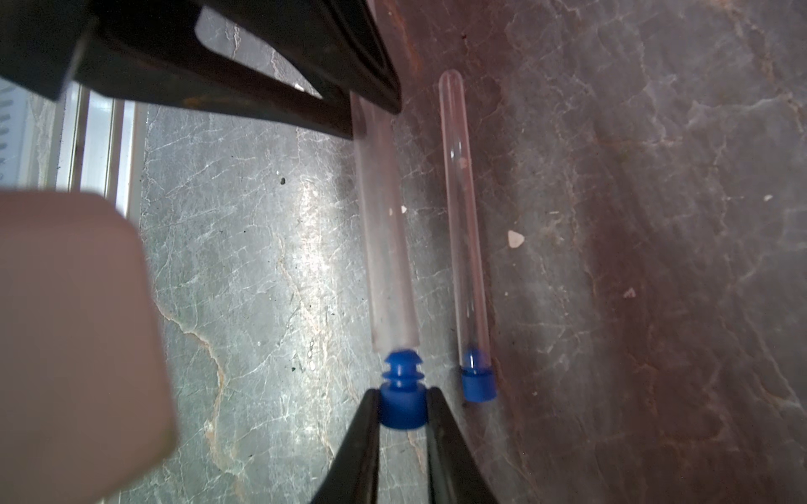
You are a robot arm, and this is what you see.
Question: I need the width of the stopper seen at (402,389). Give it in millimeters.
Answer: That'd be about 14 mm.

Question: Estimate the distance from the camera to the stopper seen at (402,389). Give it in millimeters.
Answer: It's about 89 mm away.

